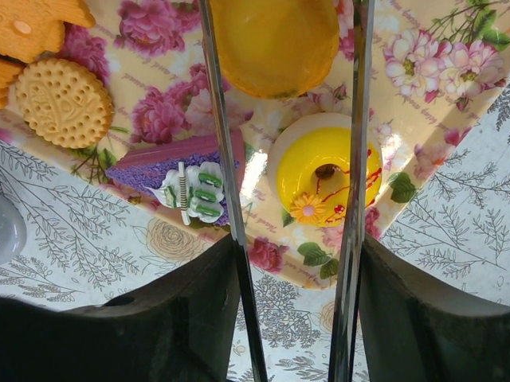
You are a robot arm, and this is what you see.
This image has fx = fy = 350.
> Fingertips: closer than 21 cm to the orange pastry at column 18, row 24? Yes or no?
Yes.
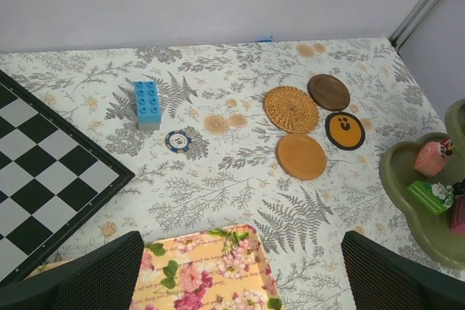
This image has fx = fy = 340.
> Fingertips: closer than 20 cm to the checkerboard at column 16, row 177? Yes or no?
No.
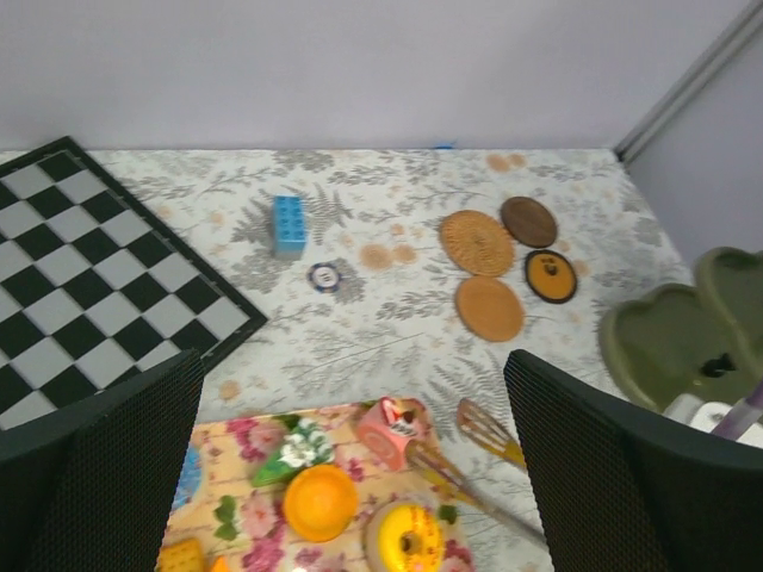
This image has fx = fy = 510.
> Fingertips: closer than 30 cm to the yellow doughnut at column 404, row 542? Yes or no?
No.
